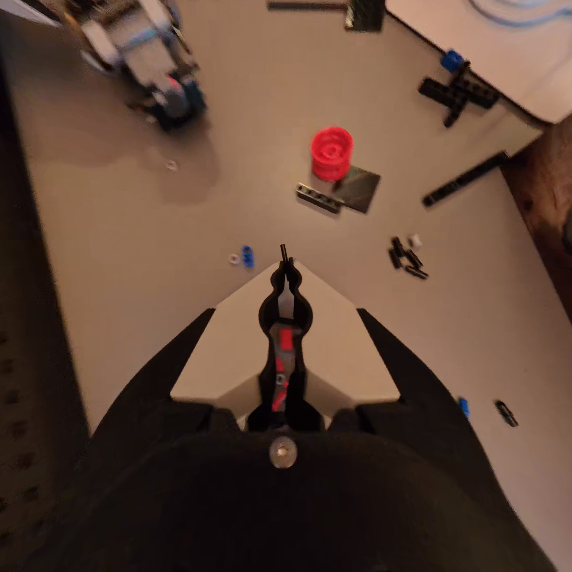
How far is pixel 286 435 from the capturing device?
0.172ft

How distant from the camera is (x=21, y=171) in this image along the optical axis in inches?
7.94

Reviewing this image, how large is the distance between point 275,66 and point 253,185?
109mm

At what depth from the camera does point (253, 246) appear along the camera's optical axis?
0.630 feet

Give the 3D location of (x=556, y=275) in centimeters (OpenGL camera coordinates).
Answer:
(19.2, 0.8, -17.0)

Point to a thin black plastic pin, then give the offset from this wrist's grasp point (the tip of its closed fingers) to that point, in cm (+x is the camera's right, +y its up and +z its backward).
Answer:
(283, 252), offset (-0.3, 0.9, -1.7)

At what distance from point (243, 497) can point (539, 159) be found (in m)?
0.242

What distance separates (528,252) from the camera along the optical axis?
17.9 centimetres

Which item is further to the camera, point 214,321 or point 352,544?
point 214,321

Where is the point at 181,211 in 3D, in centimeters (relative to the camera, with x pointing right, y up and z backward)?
(-8.7, 6.2, -19.9)

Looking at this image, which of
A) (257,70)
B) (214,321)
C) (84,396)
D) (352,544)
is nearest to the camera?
(352,544)

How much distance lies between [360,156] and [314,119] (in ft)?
0.166

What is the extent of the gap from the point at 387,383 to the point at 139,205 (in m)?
0.223

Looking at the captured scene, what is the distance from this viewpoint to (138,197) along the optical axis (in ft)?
0.662

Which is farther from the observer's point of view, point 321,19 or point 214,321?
point 321,19

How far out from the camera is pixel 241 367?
0.233 ft

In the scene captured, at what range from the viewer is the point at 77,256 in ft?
0.651

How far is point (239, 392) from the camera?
66 mm
